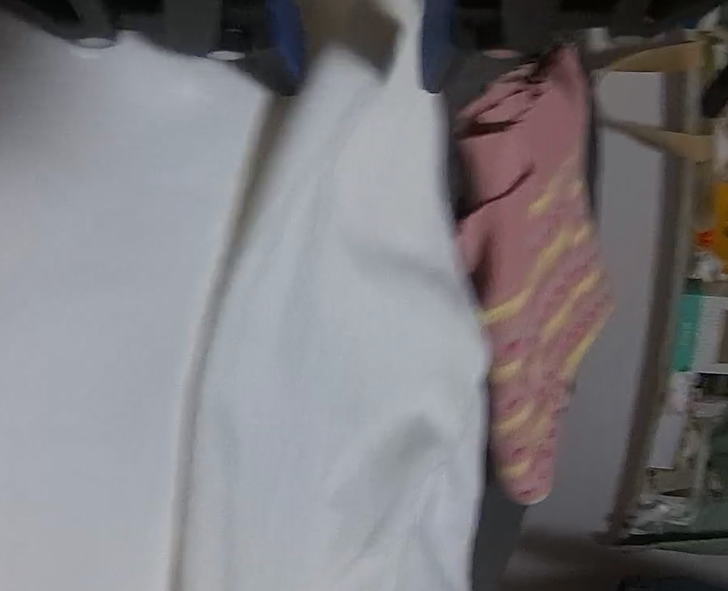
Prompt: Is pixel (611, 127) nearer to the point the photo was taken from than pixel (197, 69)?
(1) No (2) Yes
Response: (1) No

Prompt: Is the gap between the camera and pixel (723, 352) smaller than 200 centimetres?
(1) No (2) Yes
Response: (2) Yes

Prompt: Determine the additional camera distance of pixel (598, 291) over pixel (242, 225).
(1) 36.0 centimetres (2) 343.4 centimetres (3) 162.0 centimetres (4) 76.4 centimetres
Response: (1) 36.0 centimetres

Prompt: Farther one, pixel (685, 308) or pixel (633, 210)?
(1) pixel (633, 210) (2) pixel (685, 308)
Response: (2) pixel (685, 308)

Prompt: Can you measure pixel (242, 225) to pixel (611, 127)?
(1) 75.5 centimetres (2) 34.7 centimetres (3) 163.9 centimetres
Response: (1) 75.5 centimetres

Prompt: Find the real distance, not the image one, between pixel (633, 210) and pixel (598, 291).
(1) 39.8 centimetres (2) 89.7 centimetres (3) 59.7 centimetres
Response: (1) 39.8 centimetres

